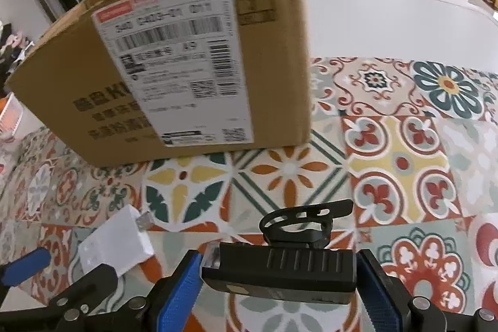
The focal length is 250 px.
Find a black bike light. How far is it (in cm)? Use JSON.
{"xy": [280, 271], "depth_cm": 10.3}
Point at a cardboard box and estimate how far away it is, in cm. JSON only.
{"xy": [179, 80], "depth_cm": 12.8}
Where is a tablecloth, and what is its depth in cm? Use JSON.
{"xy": [404, 169], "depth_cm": 17.9}
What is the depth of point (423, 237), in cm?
15.5
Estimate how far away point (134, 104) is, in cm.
14.0
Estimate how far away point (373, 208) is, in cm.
17.0
